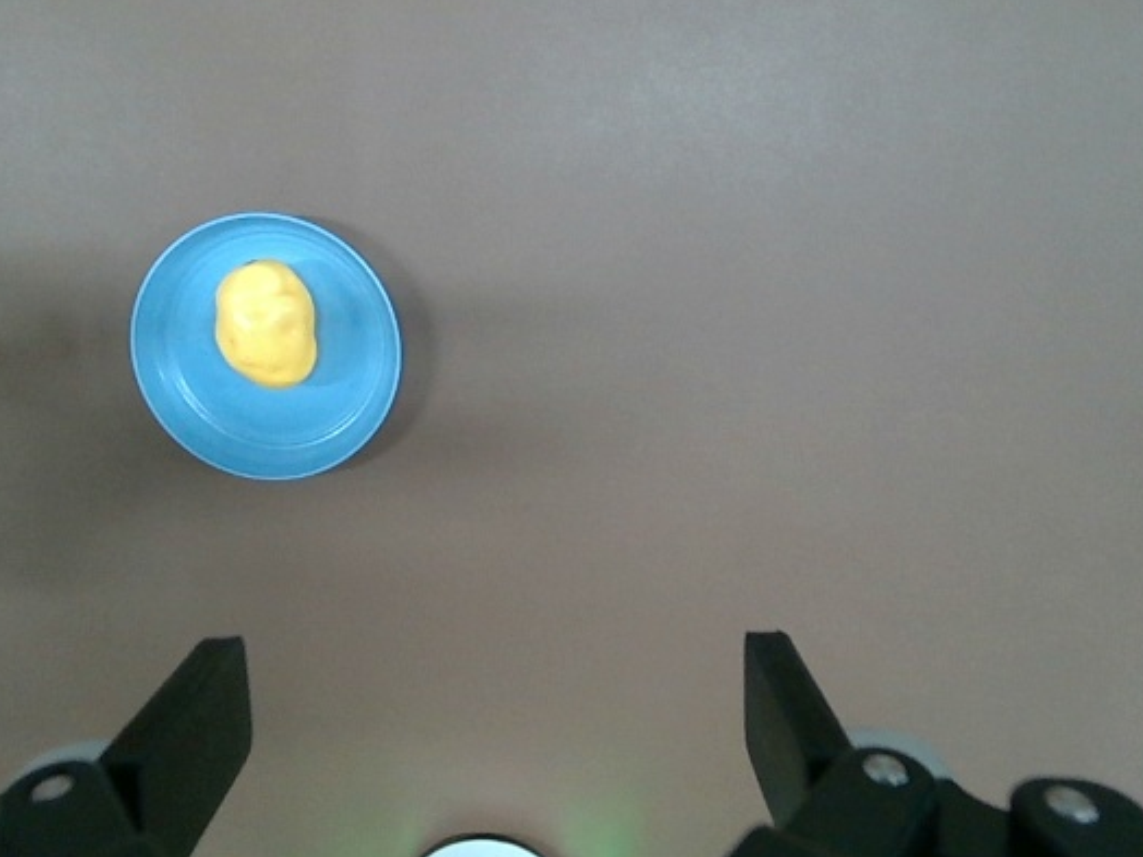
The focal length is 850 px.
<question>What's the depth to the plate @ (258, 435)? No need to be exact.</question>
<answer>About 63 centimeters.</answer>
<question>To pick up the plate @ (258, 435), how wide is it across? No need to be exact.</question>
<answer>About 20 centimeters.</answer>
